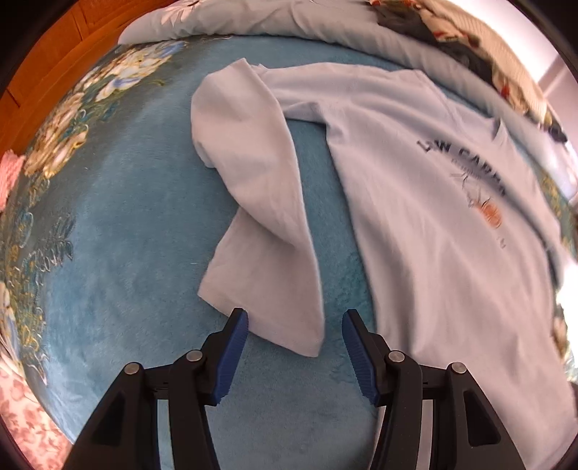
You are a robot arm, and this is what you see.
Say how far the teal blanket at [126, 253] is from the sleeve cuff at [281, 307]. I need it in millimeters. A rough figure will do. Write numbers in words.
=> one hundred twenty-seven millimetres
How far off is the shirt at [415, 223] from whoever took this picture in millimeters? A rough figure will do. Write numbers in words.
=> one hundred forty millimetres
please estimate depth for the sleeve cuff at [281, 307]
I need it in millimeters. A rough figure will do. Write numbers in words.
=> one hundred twenty-nine millimetres
Would the surface at [418, 403] be more than 30 millimetres from the camera in this shot? (Y/N)
=> Y
Judging from the image, how far is the shirt at [415, 223] from the bed blanket at [144, 235] in millimeters? A rough figure will do. Write numbers in words.
=> two hundred one millimetres
